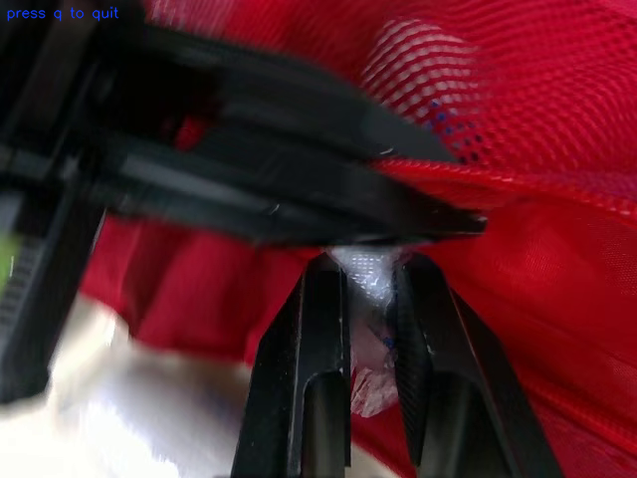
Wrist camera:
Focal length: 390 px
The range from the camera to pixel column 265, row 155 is 6.5 centimetres.
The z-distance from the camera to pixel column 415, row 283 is 7.1 centimetres.
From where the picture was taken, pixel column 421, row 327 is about 6.5 centimetres away.
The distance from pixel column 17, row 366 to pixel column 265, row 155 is 6.0 centimetres.
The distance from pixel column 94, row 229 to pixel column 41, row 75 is 2.7 centimetres.
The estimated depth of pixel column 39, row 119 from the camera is 6.3 centimetres.
